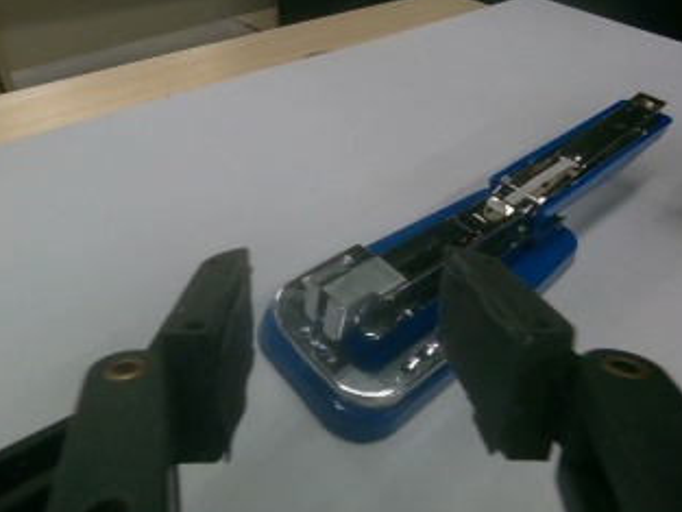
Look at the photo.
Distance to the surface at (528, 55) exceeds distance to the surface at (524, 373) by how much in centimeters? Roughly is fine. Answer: 29
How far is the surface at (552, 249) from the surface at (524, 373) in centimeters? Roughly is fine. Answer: 14
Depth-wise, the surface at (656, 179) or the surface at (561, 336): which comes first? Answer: surface at (561, 336)
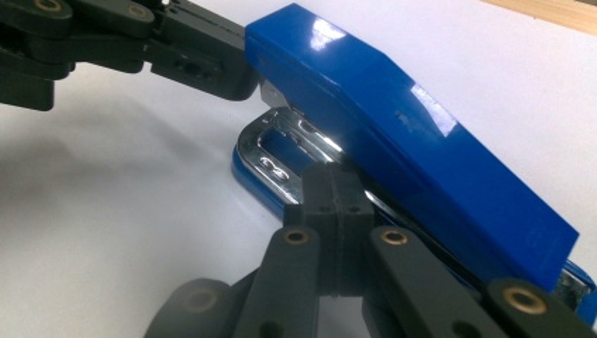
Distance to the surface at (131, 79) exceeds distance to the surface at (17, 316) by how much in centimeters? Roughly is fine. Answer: 8
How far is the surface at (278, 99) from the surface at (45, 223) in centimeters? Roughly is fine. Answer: 11
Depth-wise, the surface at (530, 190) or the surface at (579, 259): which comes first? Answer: surface at (530, 190)
